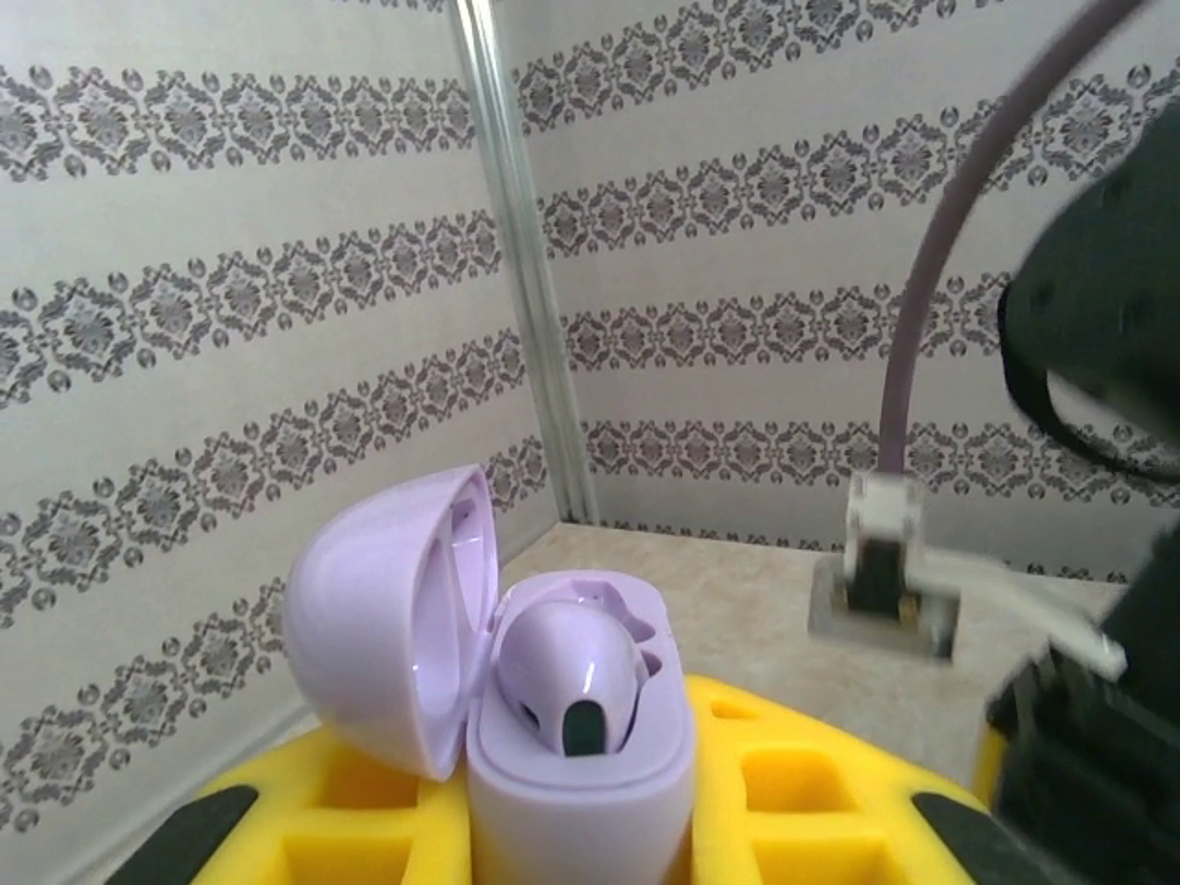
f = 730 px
Question: Sweeping the gripper from the image's left edge toward its right edge, which object does it meet first, the purple earbud near (572,672) or the lid near (391,590)?
Answer: The lid

Question: Compared with the lid near (391,590), which side edge of the frame is the purple earbud near (572,672) farther from, right or left?
Answer: Left

